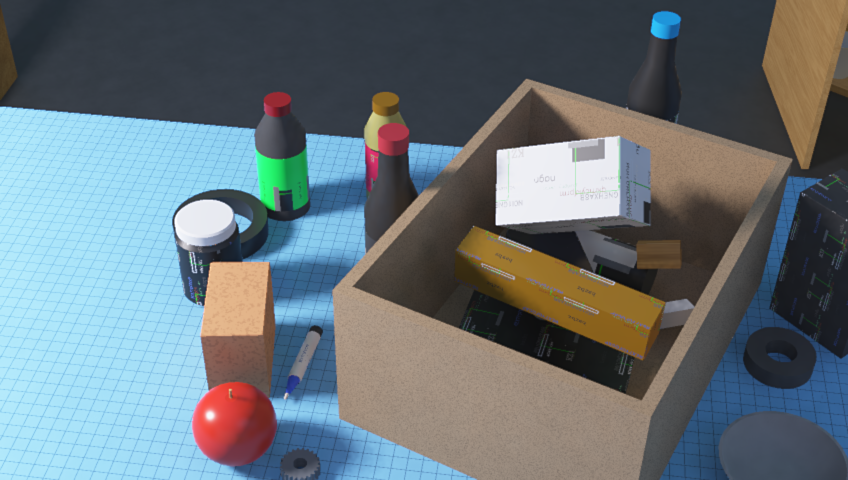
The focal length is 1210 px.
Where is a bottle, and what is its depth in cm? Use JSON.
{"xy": [282, 160], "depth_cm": 136.1}
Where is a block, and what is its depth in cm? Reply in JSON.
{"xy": [659, 254], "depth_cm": 125.3}
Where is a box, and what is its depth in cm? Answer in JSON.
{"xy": [239, 325], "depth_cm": 115.6}
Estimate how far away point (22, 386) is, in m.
1.213
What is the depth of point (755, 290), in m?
1.321
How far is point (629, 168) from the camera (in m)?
1.130
